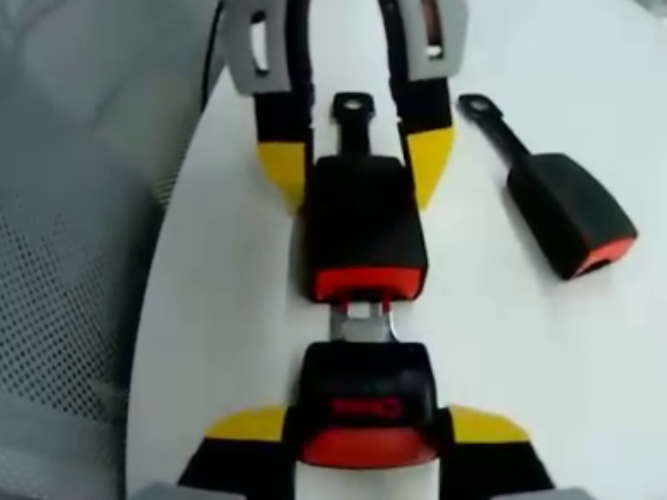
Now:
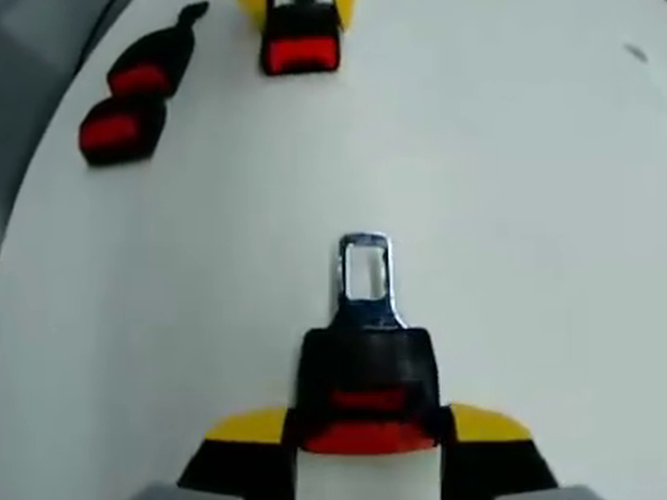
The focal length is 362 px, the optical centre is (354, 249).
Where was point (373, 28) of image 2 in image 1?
hidden
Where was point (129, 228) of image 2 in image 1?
out of view
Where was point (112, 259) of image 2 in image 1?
out of view
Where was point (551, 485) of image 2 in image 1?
on the gripper
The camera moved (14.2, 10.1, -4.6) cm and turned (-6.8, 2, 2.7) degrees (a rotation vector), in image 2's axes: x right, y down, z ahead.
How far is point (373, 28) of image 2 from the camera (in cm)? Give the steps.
Same point in image 1: hidden, so can't triangulate
Depth: about 25.8 cm
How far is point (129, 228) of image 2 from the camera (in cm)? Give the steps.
Same point in image 1: out of view, so can't triangulate
Depth: about 17.2 cm
